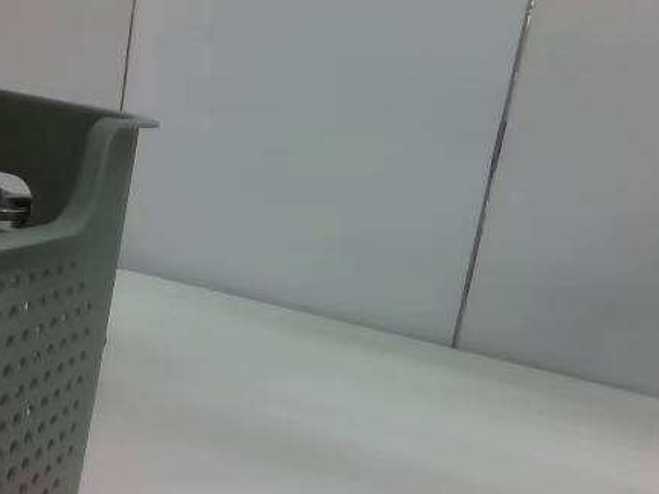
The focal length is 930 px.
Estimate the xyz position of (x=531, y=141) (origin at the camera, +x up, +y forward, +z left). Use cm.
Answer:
(9.7, 87.3, -18.5)

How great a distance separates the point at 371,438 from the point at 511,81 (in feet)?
1.33

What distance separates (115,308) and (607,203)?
454 mm

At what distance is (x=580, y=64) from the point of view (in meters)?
0.86

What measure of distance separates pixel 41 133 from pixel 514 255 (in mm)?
565

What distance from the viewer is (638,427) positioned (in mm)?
751

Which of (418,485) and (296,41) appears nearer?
(418,485)

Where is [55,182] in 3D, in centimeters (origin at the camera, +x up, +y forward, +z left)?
(2.9, 41.6, 12.4)

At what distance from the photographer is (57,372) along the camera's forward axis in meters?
0.35

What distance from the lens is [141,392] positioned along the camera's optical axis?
2.046 feet

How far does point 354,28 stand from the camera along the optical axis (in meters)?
0.90

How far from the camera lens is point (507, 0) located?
867 millimetres

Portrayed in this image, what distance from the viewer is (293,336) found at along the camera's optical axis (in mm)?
836

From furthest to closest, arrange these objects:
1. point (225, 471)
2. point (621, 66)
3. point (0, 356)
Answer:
1. point (621, 66)
2. point (225, 471)
3. point (0, 356)

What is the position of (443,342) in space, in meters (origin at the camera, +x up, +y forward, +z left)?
(-0.093, 0.912, -0.111)

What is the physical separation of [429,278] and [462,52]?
0.21 meters

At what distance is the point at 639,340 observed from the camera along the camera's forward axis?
868mm

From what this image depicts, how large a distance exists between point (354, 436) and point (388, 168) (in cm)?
36.1

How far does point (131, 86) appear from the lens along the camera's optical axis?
96.7cm

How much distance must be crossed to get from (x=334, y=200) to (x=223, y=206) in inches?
4.67

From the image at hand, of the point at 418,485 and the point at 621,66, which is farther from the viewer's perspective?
the point at 621,66

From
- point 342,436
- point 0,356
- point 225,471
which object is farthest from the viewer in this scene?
point 342,436
